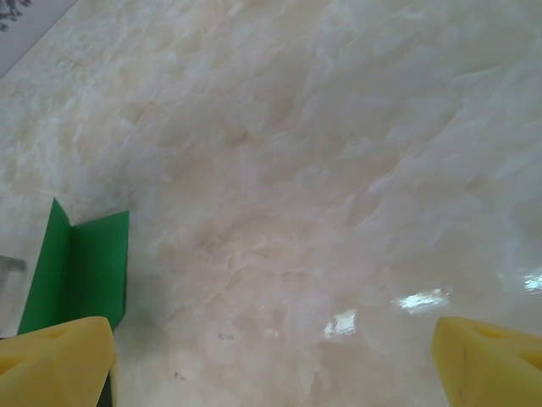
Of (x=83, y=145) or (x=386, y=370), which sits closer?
(x=386, y=370)

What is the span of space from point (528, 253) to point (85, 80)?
453 mm

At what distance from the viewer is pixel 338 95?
9.15 inches

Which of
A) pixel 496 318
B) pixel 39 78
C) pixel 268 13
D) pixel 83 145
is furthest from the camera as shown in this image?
pixel 39 78

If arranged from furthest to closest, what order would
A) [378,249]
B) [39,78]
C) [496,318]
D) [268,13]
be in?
[39,78] > [268,13] > [378,249] > [496,318]

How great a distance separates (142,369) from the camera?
0.264 metres

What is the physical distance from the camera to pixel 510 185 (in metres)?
0.173

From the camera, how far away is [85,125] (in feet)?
1.230

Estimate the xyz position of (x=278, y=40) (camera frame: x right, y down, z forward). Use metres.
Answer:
(0.006, -0.135, 0.268)

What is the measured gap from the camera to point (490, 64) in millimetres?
190

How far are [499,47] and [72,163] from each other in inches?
15.78

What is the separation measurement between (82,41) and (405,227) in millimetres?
448

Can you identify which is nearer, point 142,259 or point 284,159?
point 284,159

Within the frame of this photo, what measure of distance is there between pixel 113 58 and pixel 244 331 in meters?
0.333

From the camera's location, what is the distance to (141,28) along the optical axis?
362mm

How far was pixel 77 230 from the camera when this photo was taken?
1.120 ft

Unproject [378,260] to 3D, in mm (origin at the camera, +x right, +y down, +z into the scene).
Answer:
(63, 32, 197)

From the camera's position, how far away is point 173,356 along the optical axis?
0.830 ft

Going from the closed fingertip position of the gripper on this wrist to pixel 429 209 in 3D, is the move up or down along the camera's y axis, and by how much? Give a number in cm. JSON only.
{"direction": "up", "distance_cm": 3.4}

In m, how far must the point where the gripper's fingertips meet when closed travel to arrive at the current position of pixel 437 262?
0.127

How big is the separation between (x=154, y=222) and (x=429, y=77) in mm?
237

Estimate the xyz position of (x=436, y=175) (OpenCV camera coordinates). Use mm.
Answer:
(96, -18, 192)

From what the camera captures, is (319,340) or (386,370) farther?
(319,340)

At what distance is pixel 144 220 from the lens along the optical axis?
29.7 cm

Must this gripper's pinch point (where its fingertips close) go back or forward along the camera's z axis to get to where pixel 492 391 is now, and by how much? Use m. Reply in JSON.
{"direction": "back", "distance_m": 0.023}

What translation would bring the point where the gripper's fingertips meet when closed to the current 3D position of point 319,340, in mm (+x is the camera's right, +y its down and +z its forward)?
(29, 46, 110)

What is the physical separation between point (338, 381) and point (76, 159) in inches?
13.62
